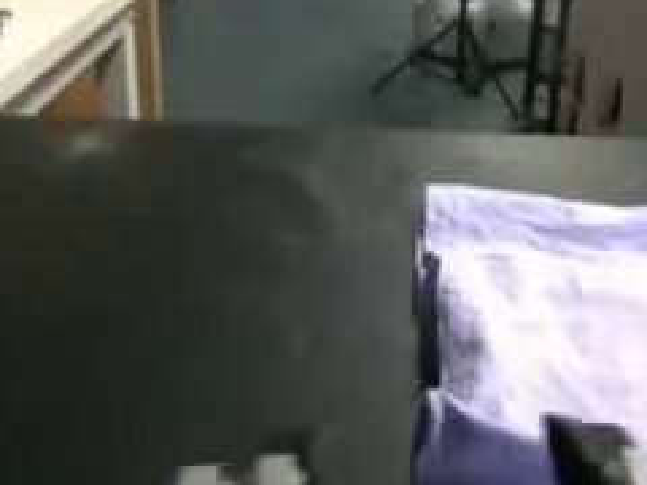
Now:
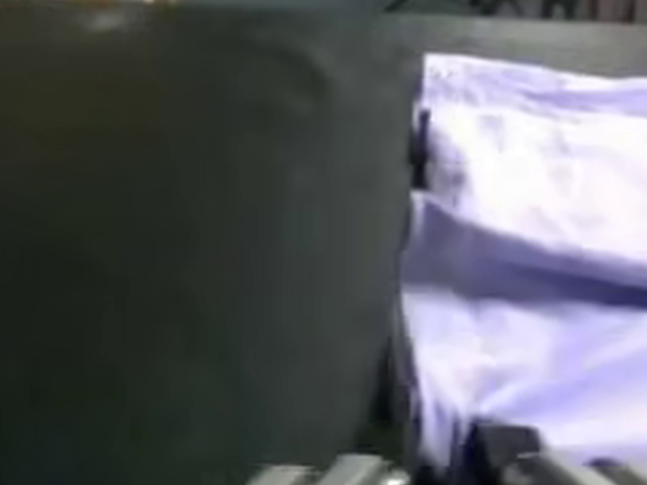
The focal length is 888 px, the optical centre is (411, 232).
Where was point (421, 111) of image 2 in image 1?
[426, 253]
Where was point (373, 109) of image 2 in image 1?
[371, 242]
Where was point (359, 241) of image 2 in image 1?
[363, 417]
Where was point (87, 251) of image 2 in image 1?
[59, 439]
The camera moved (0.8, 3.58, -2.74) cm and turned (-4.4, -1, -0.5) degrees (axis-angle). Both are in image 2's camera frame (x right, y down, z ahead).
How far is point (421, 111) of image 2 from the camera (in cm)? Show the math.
Same point in image 1: (426, 253)
Lens distortion: small
Corrected for the turn = (426, 253) rotated by (4.4, 1, 0.5) degrees = (442, 185)
Parallax in y = 185 - 111 = 74 px
Pixels from centre = 185 - 232 = -47 px
Depth = (focal length × move down - pixels from centre × move ahead) / parallax = (888 × 3.58 - (-47) × (-2.74)) / 74 = (3179.04 - 128.78) / 74 = 3050.26 / 74 = 41.2 cm
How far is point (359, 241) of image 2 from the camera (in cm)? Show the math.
Same point in image 1: (363, 417)
Lens distortion: small
Corrected for the turn = (363, 417) rotated by (4.4, 1, 0.5) degrees = (378, 346)
Parallax in y = 346 - 241 = 105 px
Pixels from centre = 346 - 232 = 114 px
Depth = (focal length × move down - pixels from centre × move ahead) / parallax = (888 × 3.58 - 114 × (-2.74)) / 105 = (3179.04 - (-312.36)) / 105 = 3491.4 / 105 = 33.3 cm
